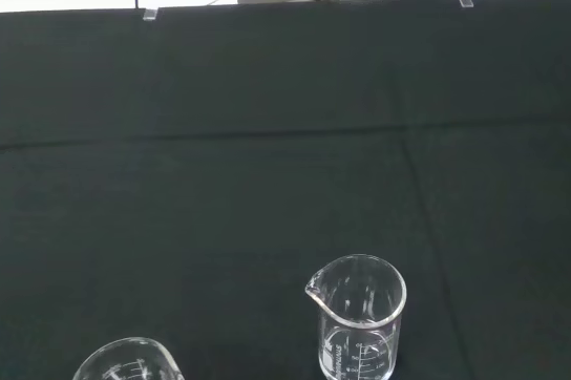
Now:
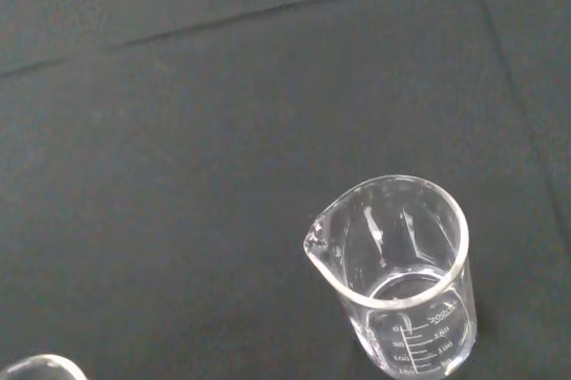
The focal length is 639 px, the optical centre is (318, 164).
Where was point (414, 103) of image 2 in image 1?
[359, 213]
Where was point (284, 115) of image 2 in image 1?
[267, 208]
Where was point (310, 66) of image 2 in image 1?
[286, 176]
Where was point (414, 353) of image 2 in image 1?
[362, 366]
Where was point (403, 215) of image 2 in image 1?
[364, 279]
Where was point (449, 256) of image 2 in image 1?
[389, 312]
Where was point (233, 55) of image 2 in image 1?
[228, 159]
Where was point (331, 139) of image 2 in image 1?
[301, 229]
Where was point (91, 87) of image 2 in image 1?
[112, 165]
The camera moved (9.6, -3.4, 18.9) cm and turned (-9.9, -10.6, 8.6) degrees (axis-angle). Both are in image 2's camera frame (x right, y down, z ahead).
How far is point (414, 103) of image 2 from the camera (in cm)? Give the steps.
In image 1: (359, 213)
Lens distortion: small
Corrected for the turn = (359, 213) rotated by (9.9, 10.6, -8.6) degrees = (479, 86)
Shift in x = 479 - 414 = 65 px
Pixels from centre = 479 - 318 = 161 px
Depth = (focal length * move right - pixels from centre * move ahead) / shift = (639 * 9.6 - 161 * 18.9) / 65 = (6134.4 - 3042.9) / 65 = 3091.5 / 65 = 47.6 cm
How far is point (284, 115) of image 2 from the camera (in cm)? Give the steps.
In image 1: (267, 208)
Lens distortion: small
Corrected for the turn = (267, 208) rotated by (9.9, 10.6, -8.6) degrees = (384, 96)
Shift in x = 384 - 284 = 100 px
Pixels from centre = 384 - 318 = 66 px
Depth = (focal length * move right - pixels from centre * move ahead) / shift = (639 * 9.6 - 66 * 18.9) / 100 = (6134.4 - 1247.4) / 100 = 4887 / 100 = 48.9 cm
